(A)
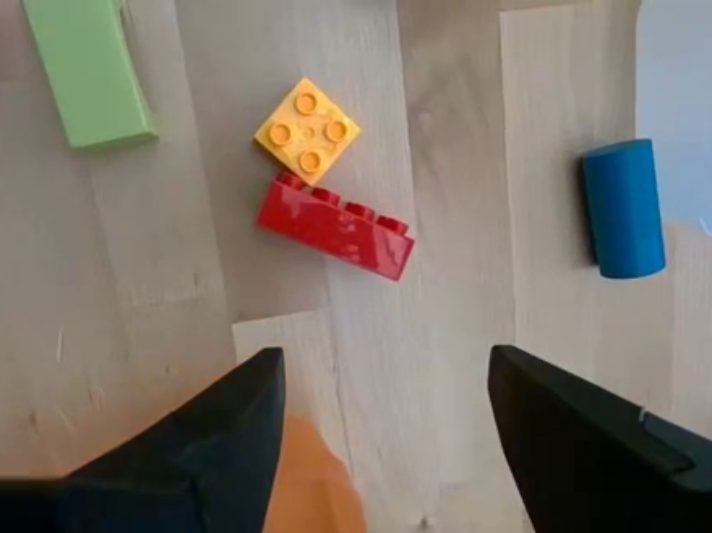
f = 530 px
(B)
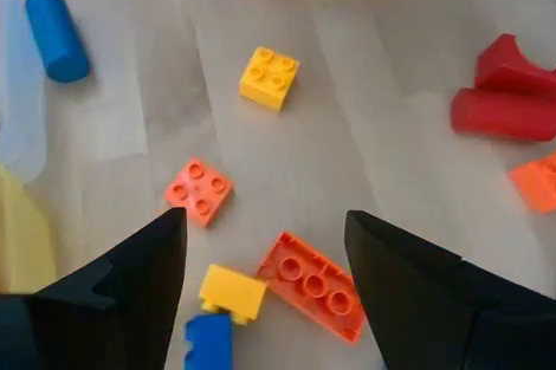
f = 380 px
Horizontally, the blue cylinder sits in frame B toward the left.
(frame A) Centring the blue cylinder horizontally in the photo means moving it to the left.
